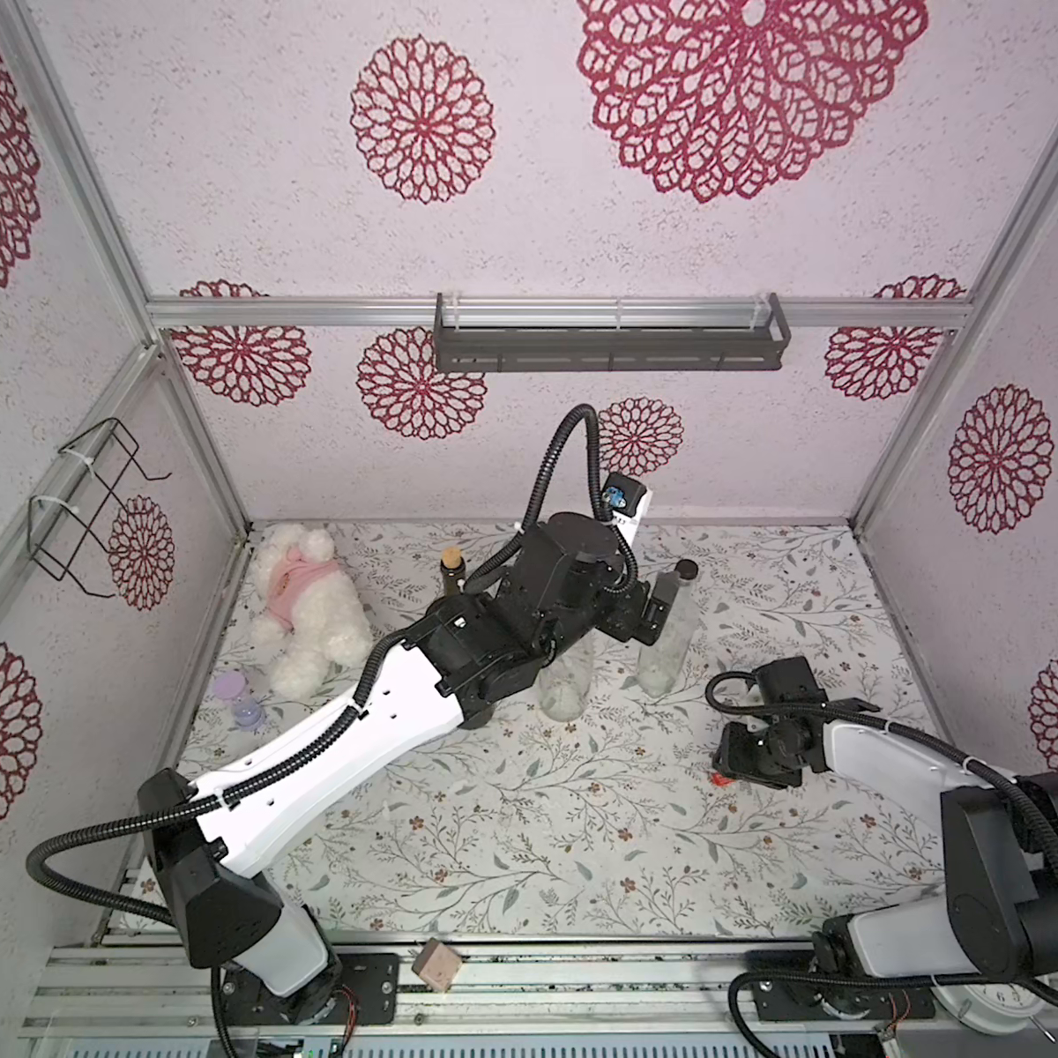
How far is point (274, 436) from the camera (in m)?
1.125
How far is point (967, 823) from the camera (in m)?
0.457
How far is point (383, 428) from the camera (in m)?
1.122
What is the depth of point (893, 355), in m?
1.027
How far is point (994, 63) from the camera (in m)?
0.744
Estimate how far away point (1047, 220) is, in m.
0.838
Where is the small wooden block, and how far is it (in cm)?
(438, 966), 75.4 cm
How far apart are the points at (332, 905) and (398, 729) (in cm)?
49.2
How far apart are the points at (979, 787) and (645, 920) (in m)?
0.460
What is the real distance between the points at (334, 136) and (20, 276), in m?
0.390
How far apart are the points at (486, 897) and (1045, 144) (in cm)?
115.0
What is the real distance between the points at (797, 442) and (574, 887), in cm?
82.7
